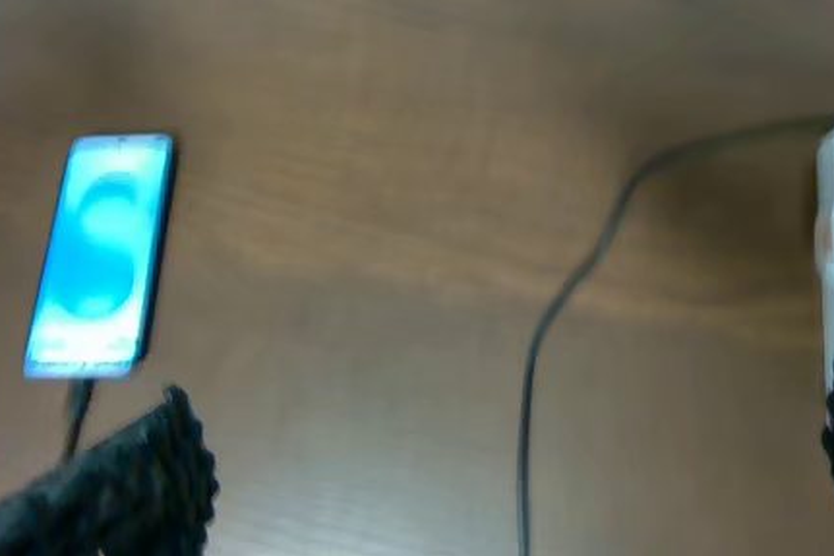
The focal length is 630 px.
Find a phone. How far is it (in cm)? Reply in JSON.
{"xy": [107, 235], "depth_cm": 41.1}
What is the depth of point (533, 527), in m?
0.36
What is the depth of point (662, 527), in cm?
35.5
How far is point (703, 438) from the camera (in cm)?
37.0
